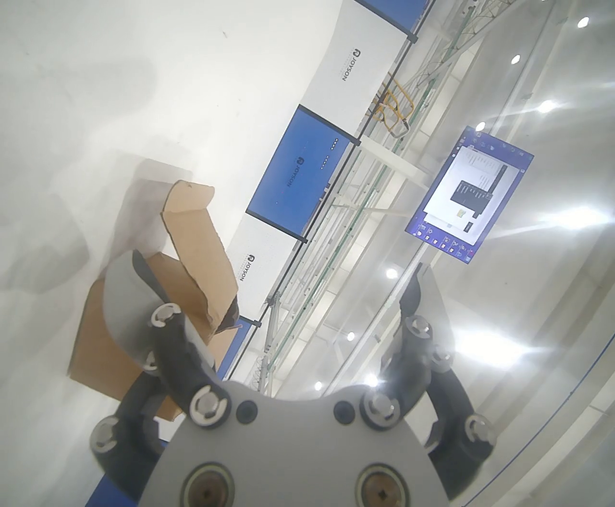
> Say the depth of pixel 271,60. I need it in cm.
23.3 cm
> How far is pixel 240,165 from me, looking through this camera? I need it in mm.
338 mm
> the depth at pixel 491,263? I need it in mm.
3807 mm
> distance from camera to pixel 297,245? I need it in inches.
123.1 in
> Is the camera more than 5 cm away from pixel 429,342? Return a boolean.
true
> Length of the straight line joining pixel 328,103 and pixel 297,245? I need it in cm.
187.3 cm
